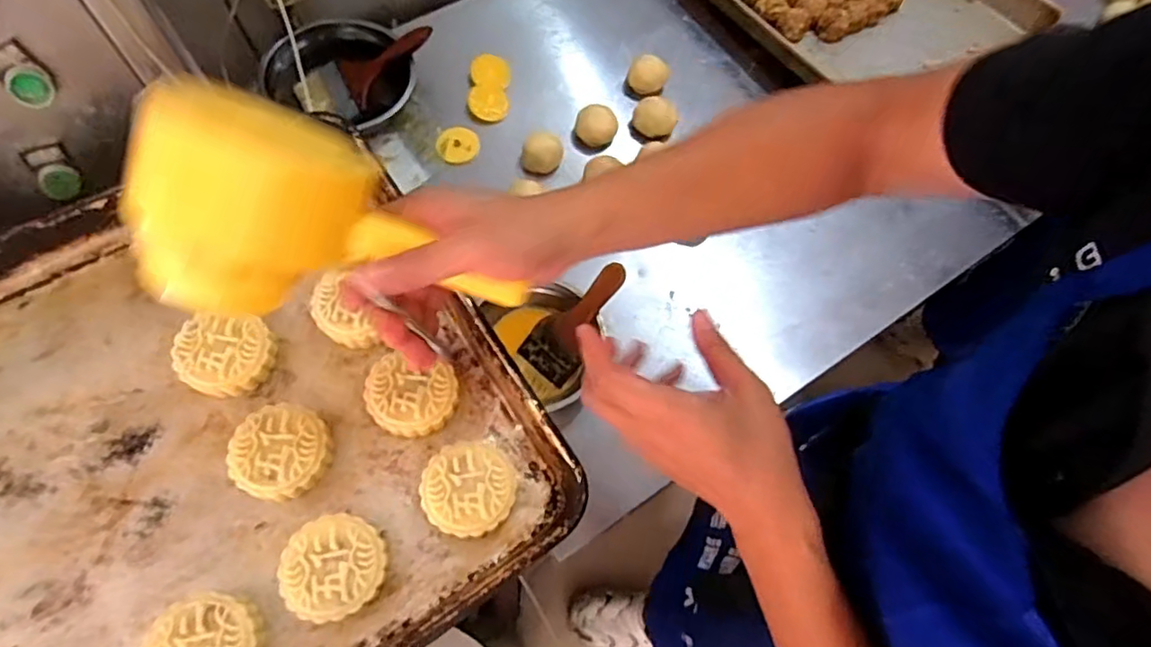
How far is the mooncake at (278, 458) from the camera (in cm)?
45.3
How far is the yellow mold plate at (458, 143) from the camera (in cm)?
86.1
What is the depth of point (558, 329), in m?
0.704
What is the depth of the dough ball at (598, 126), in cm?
88.1
